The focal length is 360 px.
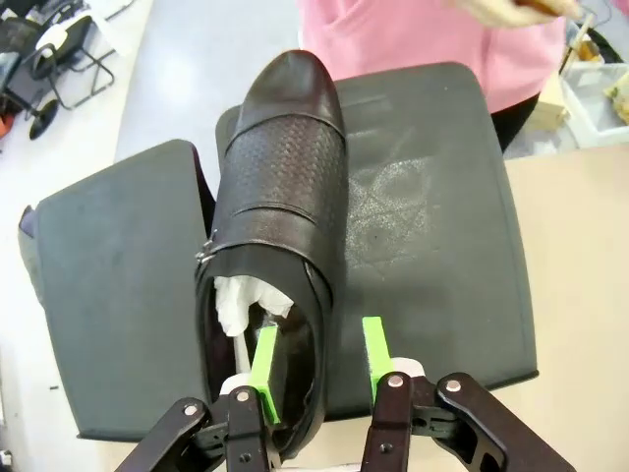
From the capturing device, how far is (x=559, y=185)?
31.8 centimetres

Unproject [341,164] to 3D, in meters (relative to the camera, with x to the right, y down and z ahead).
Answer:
(0.016, -0.048, 0.217)

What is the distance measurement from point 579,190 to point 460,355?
241mm

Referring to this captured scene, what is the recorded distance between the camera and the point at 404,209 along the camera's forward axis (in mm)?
245

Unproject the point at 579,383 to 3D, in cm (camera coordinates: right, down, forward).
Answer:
(25.4, 13.7, 25.7)

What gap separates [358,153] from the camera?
0.826 feet

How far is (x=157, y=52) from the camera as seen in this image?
6.361 feet

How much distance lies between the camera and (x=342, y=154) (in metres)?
0.222

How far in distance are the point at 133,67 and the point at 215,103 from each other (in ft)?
3.025

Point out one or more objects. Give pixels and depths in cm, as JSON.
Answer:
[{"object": "stand", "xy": [432, 217], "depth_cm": 24.2}]

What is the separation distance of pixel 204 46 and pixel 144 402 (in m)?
2.093

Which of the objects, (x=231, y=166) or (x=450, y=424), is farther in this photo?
(x=231, y=166)

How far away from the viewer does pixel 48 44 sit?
1.601m

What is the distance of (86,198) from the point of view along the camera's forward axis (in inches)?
11.28

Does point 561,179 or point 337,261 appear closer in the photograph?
point 337,261

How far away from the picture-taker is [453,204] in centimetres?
24.0

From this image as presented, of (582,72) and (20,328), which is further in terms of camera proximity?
(20,328)

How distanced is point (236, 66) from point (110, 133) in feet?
2.780
